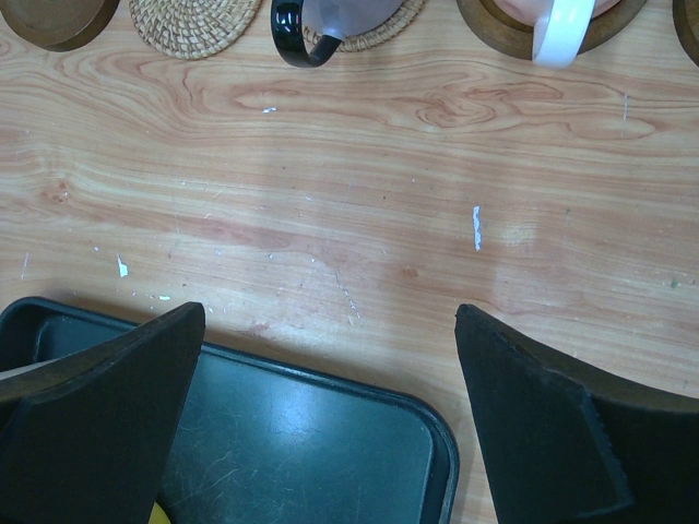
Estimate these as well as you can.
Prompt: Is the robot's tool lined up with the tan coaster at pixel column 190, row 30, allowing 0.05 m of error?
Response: No.

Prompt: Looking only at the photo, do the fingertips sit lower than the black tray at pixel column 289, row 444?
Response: No.

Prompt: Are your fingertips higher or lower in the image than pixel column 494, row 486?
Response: Higher.

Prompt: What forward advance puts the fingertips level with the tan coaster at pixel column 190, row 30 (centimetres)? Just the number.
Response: 23.0

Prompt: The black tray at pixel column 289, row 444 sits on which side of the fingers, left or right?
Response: left

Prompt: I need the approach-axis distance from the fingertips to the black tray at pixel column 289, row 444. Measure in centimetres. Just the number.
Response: 0.6

